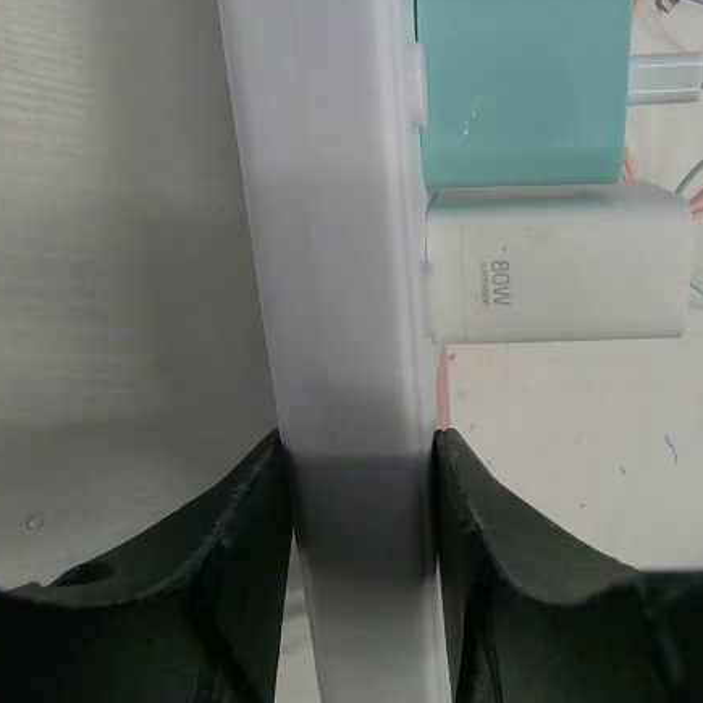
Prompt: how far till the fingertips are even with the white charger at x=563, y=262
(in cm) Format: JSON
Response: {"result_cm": 1.6}

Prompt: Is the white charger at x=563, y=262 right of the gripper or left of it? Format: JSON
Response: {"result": "right"}

